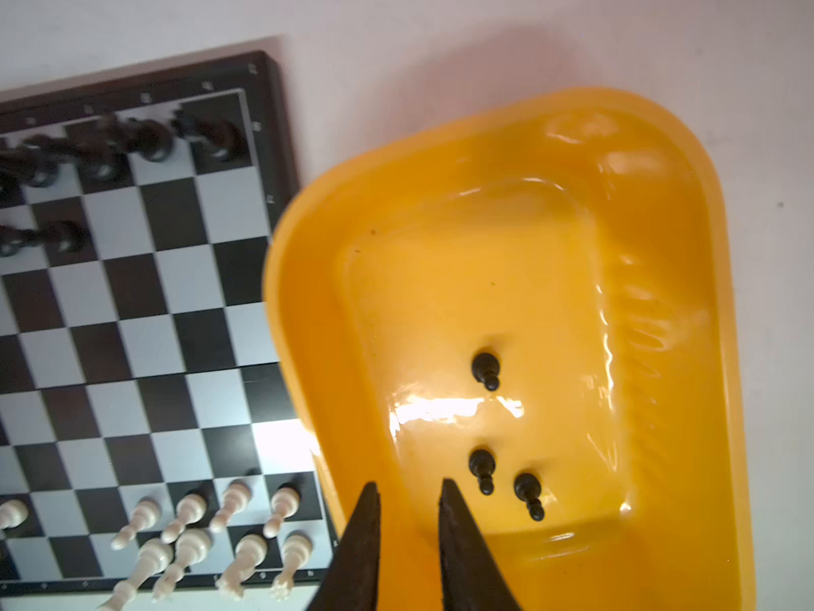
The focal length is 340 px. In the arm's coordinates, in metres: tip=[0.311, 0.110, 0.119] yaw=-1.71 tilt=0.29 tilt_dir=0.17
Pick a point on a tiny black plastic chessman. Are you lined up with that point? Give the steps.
Tiny black plastic chessman: pixel (486, 367)
Going straight down, the gripper lands at: (418, 362)
Offset right in the picture: about 0.037 m
Offset up in the picture: about 0.000 m
Picture right, in the arm's axes = (cos(yaw), sin(yaw)) = (cos(-1.71), sin(-1.71)) = (-0.139, -0.990)
Picture up, in the arm's axes = (-sin(yaw), cos(yaw)) = (0.990, -0.139)
Move = offset right * picture right + offset up * picture up = 0.037 * (-0.139, -0.990) + 0.000 * (0.990, -0.139) = (-0.005, -0.037) m
New position = tip + move = (0.311, 0.110) + (-0.005, -0.037) = (0.306, 0.073) m
Distance to move = sqrt((-0.005)^2 + (-0.037)^2) = 0.037 m
Lined up (within 0.02 m)? 0.037 >= 0.02, so no
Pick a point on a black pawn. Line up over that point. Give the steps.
Black pawn: pixel (482, 461)
Going straight down, the gripper lands at: (418, 362)
Offset right in the picture: about 0.038 m
Offset up in the picture: about -0.054 m
Picture right, in the arm's axes = (cos(yaw), sin(yaw)) = (cos(-1.71), sin(-1.71)) = (-0.139, -0.990)
Picture up, in the arm's axes = (-sin(yaw), cos(yaw)) = (0.990, -0.139)
Move = offset right * picture right + offset up * picture up = 0.038 * (-0.139, -0.990) + (-0.054) * (0.990, -0.139) = (-0.059, -0.030) m
New position = tip + move = (0.311, 0.110) + (-0.059, -0.030) = (0.252, 0.080) m
Distance to move = sqrt((-0.059)^2 + (-0.030)^2) = 0.066 m
Lined up to begin with (within 0.02 m)? 0.066 >= 0.02, so no
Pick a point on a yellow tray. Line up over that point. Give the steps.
Yellow tray: pixel (526, 234)
Going straight down, the gripper lands at: (418, 362)
Offset right in the picture: about 0.056 m
Offset up in the picture: about 0.066 m
Picture right, in the arm's axes = (cos(yaw), sin(yaw)) = (cos(-1.71), sin(-1.71)) = (-0.139, -0.990)
Picture up, in the arm's axes = (-sin(yaw), cos(yaw)) = (0.990, -0.139)
Move = offset right * picture right + offset up * picture up = 0.056 * (-0.139, -0.990) + 0.066 * (0.990, -0.139) = (0.058, -0.065) m
New position = tip + move = (0.311, 0.110) + (0.058, -0.065) = (0.369, 0.045) m
Distance to move = sqrt(0.058^2 + (-0.065)^2) = 0.087 m
Lined up to begin with (within 0.02 m)? 0.087 >= 0.02, so no
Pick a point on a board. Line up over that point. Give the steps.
Board: pixel (113, 395)
Going straight down, the gripper lands at: (418, 362)
Offset right in the picture: about -0.177 m
Offset up in the picture: about -0.020 m
Picture right, in the arm's axes = (cos(yaw), sin(yaw)) = (cos(-1.71), sin(-1.71)) = (-0.139, -0.990)
Picture up, in the arm's axes = (-sin(yaw), cos(yaw)) = (0.990, -0.139)
Move = offset right * picture right + offset up * picture up = -0.177 * (-0.139, -0.990) + (-0.020) * (0.990, -0.139) = (0.005, 0.178) m
New position = tip + move = (0.311, 0.110) + (0.005, 0.178) = (0.316, 0.288) m
Distance to move = sqrt(0.005^2 + 0.178^2) = 0.178 m
Lined up to begin with (within 0.02 m)? 0.178 >= 0.02, so no
